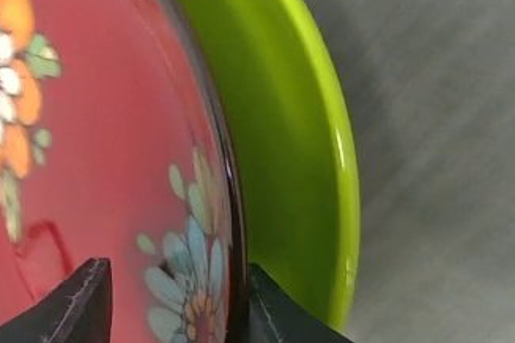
the green plate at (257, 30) approach depth from fingertips: 1.8 in
the green plate left or right of hand: right
